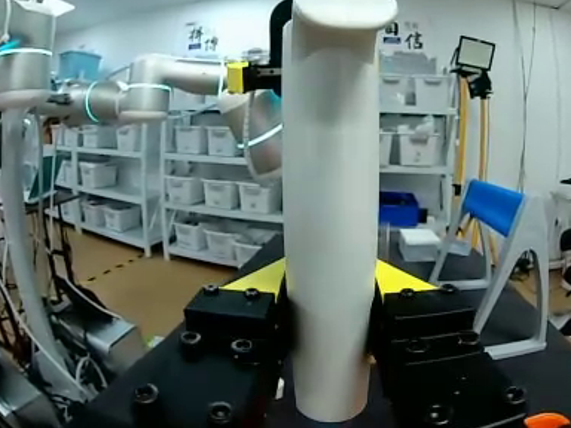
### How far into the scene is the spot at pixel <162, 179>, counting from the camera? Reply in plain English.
The image puts the spot at pixel <162, 179> at a depth of 8.5 ft.

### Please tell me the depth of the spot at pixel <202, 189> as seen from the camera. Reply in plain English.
The spot at pixel <202, 189> is at a depth of 8.8 ft.

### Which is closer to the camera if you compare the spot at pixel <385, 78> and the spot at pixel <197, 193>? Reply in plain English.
Between the spot at pixel <385, 78> and the spot at pixel <197, 193>, the lens is nearest to the spot at pixel <385, 78>.

